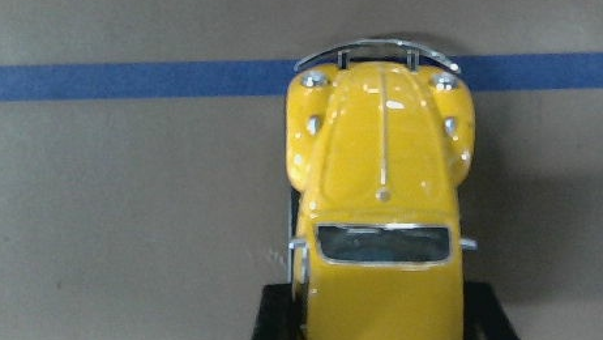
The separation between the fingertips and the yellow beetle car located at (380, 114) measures 0.056 m.
